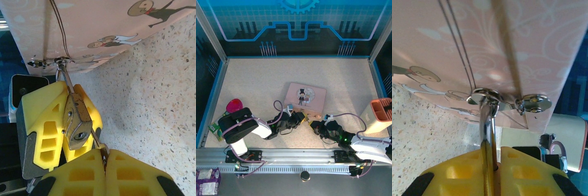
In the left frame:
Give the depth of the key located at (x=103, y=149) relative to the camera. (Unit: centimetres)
9.0 cm

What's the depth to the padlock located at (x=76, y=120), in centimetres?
9.6 cm

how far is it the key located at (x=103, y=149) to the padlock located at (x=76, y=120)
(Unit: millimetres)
23 mm

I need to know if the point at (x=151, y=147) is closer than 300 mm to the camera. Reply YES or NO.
YES

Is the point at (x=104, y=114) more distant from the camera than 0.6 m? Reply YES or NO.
NO

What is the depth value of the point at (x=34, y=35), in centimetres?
8.6 cm

